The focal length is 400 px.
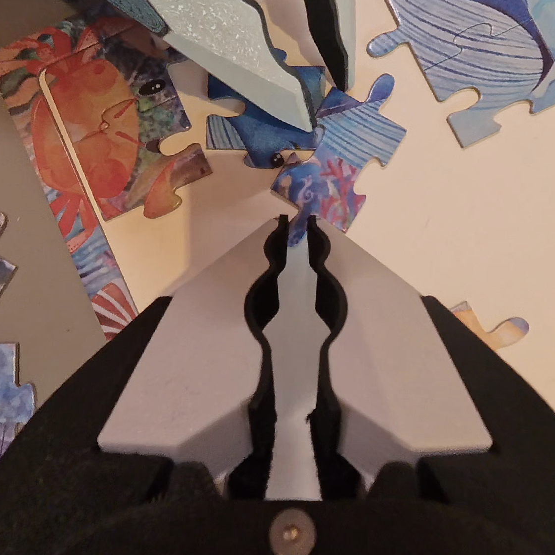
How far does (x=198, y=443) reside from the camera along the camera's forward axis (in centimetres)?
6.6

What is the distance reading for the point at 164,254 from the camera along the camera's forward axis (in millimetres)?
160

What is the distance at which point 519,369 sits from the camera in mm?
146

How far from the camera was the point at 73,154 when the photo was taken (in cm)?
16.4

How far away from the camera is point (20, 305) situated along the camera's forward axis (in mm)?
166

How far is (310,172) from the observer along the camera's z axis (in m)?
0.155

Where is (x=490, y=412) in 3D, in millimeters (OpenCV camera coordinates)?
(37, 23, 68)

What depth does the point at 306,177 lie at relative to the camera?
15.5cm

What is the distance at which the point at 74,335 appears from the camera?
163mm

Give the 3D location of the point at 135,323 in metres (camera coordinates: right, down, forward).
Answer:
(-0.030, 0.009, 0.089)

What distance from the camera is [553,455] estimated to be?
6.2cm
